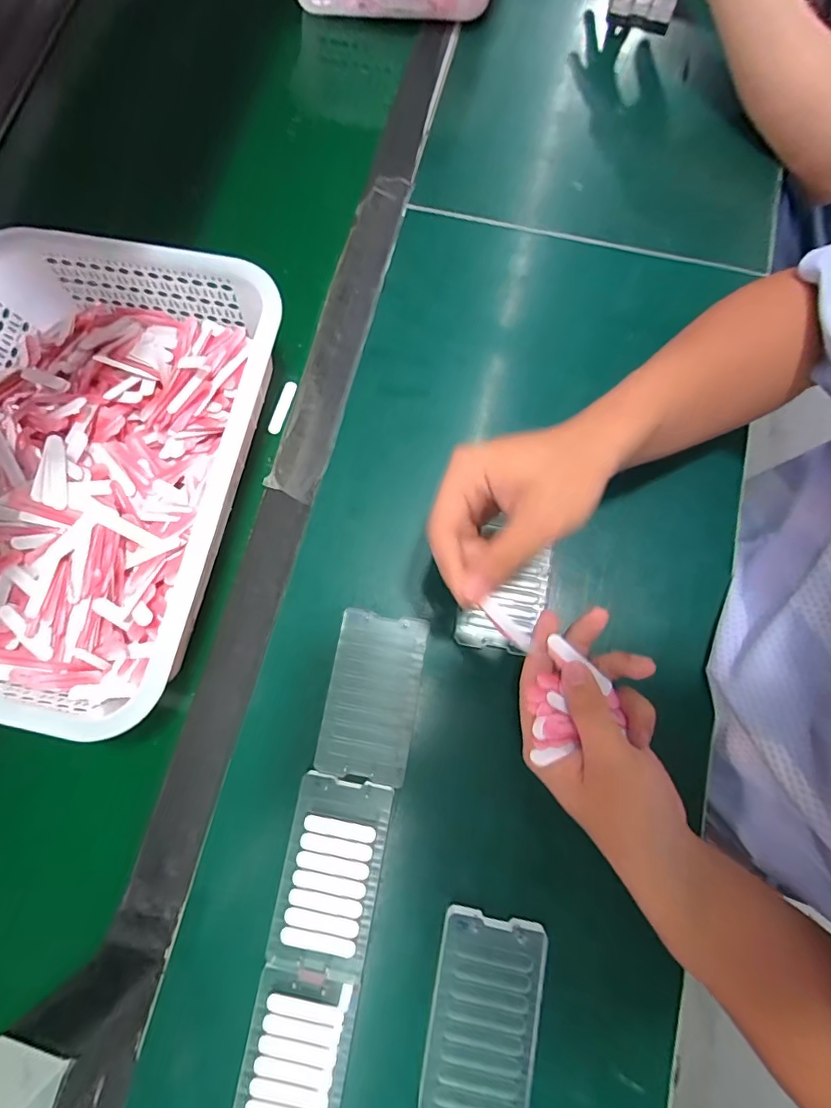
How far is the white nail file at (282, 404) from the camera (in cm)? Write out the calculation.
Edge pixels: (292, 381), (272, 435)
True span ≈ 5.1 cm
Span in pixels = √((292 - 272)² + (435 - 381)²) = 58 px
Focal length ≈ 490 px
Depth = focal length × true span / span in pixels = 490 × 5.1 / 58 = 43.1 cm
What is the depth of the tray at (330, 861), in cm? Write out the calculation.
Edge pixels: (351, 782), (314, 967)
True span ≈ 13.2 cm
Span in pixels = √((351 - 314)² + (967 - 782)²) = 189 px
Depth = focal length × true span / span in pixels = 490 × 13.2 / 189 = 34.2 cm
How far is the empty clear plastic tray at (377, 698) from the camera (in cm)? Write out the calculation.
Edge pixels: (388, 617), (355, 780)
True span ≈ 12.5 cm
Span in pixels = √((388 - 355)² + (780 - 617)²) = 166 px
Depth = focal length × true span / span in pixels = 490 × 12.5 / 166 = 36.9 cm
